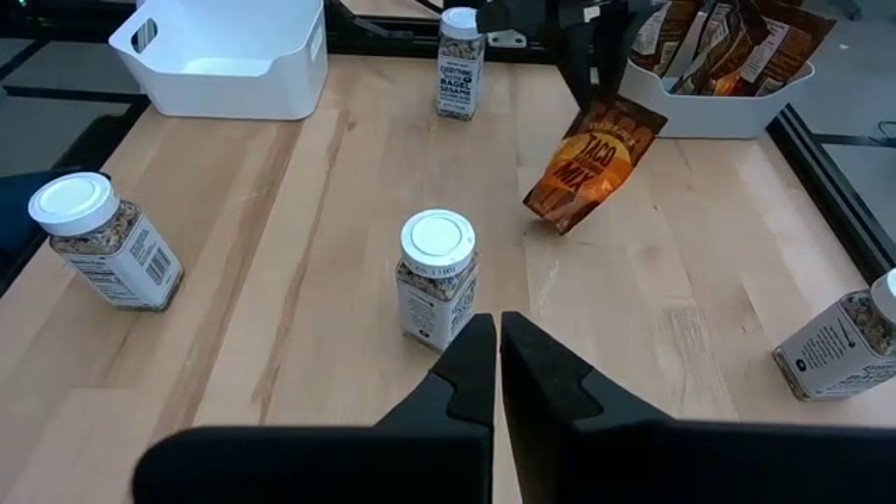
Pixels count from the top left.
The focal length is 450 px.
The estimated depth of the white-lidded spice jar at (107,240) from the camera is 29 centimeters.
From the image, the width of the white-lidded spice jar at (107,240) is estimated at 5 centimeters.
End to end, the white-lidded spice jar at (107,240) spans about 11 centimeters.
